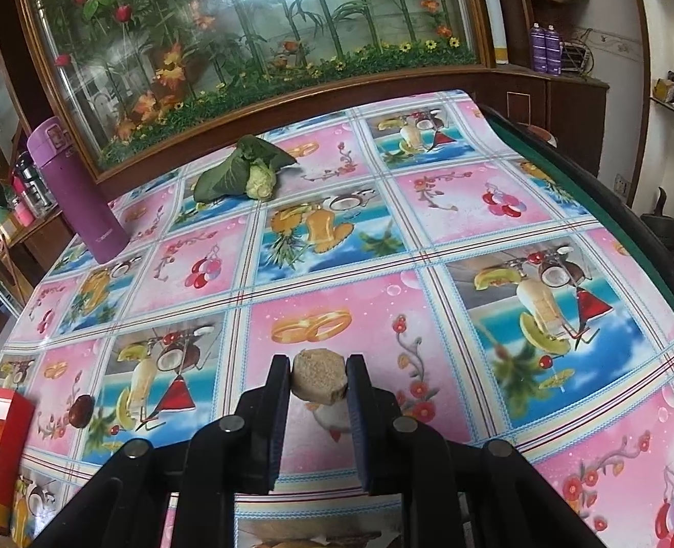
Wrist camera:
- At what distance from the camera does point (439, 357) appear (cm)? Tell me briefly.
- Looks like 17.1 cm.
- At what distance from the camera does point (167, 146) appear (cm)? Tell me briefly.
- Looks like 106.9 cm.
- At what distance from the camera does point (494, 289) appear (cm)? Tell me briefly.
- Looks like 19.6 cm.
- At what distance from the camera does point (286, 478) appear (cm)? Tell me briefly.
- Looks like 13.5 cm.
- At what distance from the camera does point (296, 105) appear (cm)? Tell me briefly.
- Looks like 104.2 cm.
